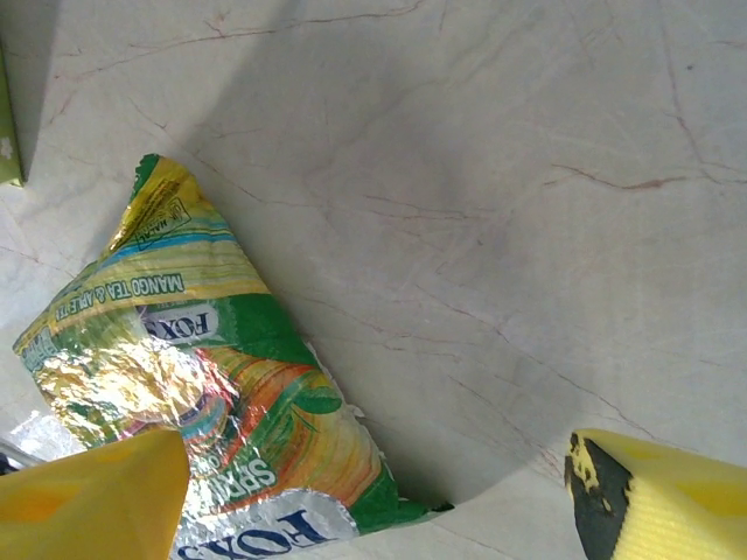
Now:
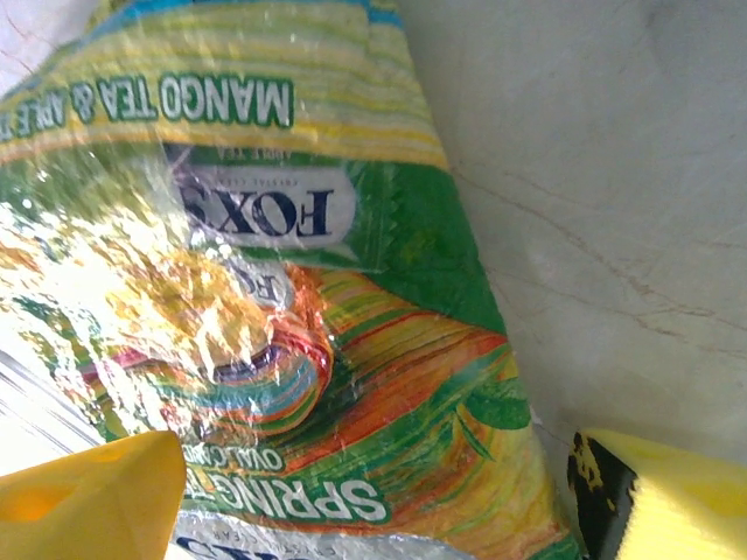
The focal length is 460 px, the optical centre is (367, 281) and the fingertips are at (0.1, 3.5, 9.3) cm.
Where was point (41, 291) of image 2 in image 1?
[83, 396]
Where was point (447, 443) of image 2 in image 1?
[292, 426]
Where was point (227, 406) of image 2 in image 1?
[188, 437]
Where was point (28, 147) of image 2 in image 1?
[76, 318]
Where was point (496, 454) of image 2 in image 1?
[319, 428]
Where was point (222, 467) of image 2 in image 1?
[192, 478]
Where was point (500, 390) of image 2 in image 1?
[312, 393]
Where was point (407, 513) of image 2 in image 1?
[285, 474]
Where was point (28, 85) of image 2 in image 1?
[74, 288]
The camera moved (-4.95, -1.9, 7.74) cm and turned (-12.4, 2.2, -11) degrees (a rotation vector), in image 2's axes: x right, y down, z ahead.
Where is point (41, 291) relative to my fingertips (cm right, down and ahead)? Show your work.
Same point in image 1: (83, 396)
Lens distortion: small
Corrected for the turn = (83, 396) rotated by (12.4, -2.2, 11) degrees = (56, 238)
Disparity in y = 238 - 291 = -53 px
Pixels from centre = 238 - 281 = -43 px
Depth = (focal length · move down - pixels from centre · move ahead) / disparity = (460 · (-1.9) - (-43) · 7.74) / (-53) = (-874 - (-332.82)) / (-53) = -541.18 / (-53) = 10.2 cm
Right of the camera = (x - centre x) · depth / focal length = (41 - 367) · 10.2 / 460 = -7.2 cm
Down from the camera = (y - centre y) · depth / focal length = (291 - 281) · 10.2 / 460 = 0.2 cm
From the fingertips = (right, down, depth) - fingertips = (-7.2, 0.2, 10.2) - (0.1, 3.5, 9.3) = (-7.3, -3.3, 0.9) cm
Would closing now pinch that exact spot? no
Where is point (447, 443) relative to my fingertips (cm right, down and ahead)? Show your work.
Same point in image 1: (292, 426)
Lens distortion: small
Corrected for the turn = (292, 426) rotated by (12.4, -2.2, 11) degrees = (261, 305)
Disparity in x = 261 - 447 = -186 px
Pixels from centre = 261 - 367 = -106 px
Depth = (focal length · move right - pixels from centre · move ahead) / disparity = (460 · (-4.95) - (-106) · 7.74) / (-186) = (-2277 - (-820.44)) / (-186) = -1456.56 / (-186) = 7.8 cm
Right of the camera = (x - centre x) · depth / focal length = (447 - 367) · 7.8 / 460 = 1.4 cm
Down from the camera = (y - centre y) · depth / focal length = (443 - 281) · 7.8 / 460 = 2.7 cm
From the fingertips = (right, down, depth) - fingertips = (1.4, 2.7, 7.8) - (0.1, 3.5, 9.3) = (1.3, -0.8, -1.5) cm
Would closing now pinch that exact spot? maybe
